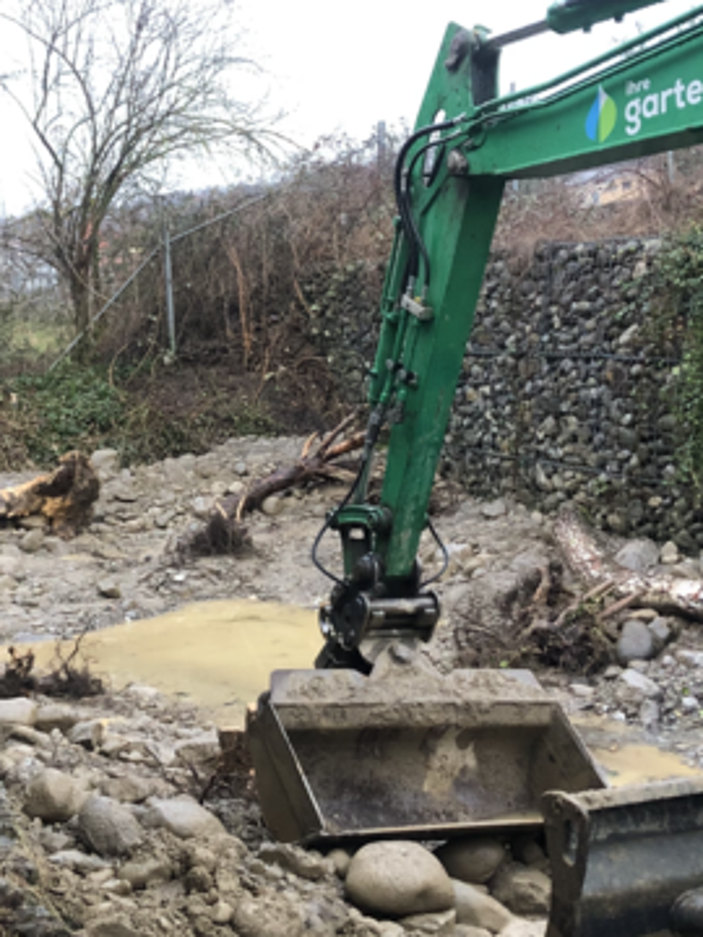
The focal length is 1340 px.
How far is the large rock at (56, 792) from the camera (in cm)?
486.3
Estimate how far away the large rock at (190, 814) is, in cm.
482.8
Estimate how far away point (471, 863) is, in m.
4.83
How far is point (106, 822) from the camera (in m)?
4.59
